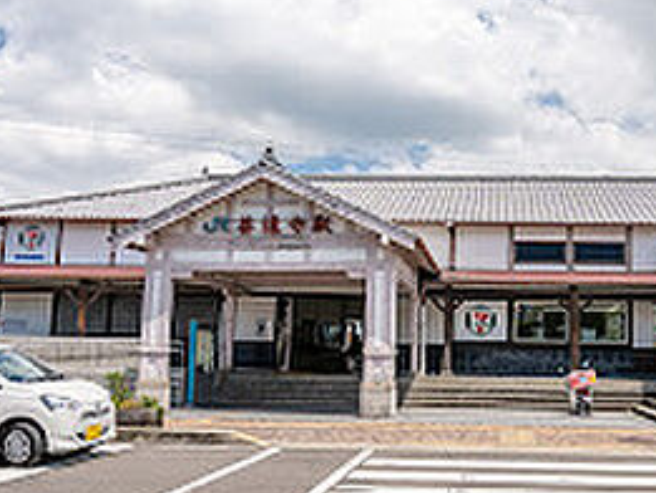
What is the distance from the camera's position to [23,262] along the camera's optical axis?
93.1ft

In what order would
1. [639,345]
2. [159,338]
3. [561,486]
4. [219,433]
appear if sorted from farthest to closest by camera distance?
[639,345], [159,338], [219,433], [561,486]

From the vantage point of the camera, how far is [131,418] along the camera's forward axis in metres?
13.8

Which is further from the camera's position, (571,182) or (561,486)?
(571,182)

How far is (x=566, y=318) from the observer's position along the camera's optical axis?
75.3ft

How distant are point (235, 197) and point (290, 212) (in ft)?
4.64

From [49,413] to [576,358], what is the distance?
14.6 m

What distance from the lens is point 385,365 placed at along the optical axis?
53.4 feet

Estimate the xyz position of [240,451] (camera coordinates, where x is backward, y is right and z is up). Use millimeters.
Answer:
(-11815, -1320, -3234)

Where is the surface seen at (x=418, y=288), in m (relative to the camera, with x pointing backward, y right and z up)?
(-21.18, 2.69, -1.22)

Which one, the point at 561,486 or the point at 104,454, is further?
the point at 104,454

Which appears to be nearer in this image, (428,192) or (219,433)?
(219,433)

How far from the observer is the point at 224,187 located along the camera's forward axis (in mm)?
17616

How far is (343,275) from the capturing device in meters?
17.6

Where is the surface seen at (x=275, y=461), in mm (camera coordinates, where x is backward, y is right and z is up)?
(-10640, -706, -3081)

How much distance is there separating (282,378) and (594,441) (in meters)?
9.55

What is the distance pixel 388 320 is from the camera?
16494mm

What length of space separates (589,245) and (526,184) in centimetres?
594

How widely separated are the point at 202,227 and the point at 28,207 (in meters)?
13.4

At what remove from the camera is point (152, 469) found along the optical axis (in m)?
10.1

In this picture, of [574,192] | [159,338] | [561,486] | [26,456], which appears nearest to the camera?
[561,486]

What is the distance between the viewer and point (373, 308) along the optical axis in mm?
16571

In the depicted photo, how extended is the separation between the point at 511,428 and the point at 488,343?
9.86 m
